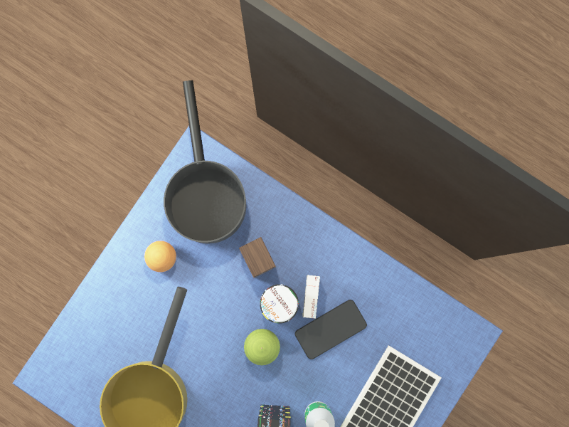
Operator: Depth check: which is nearer the camera, the phone at (331, 329) or the point at (114, 176)?
(A) the point at (114, 176)
(B) the phone at (331, 329)
Robot: B
Operator: Depth check: which is nearer the camera, the pot at (148, 386) or the point at (158, 129)?
(A) the pot at (148, 386)
(B) the point at (158, 129)
Robot: A
Operator: Depth check: which is nearer the camera, the block at (257, 257) or the point at (466, 215)?
(A) the block at (257, 257)
(B) the point at (466, 215)
Robot: A
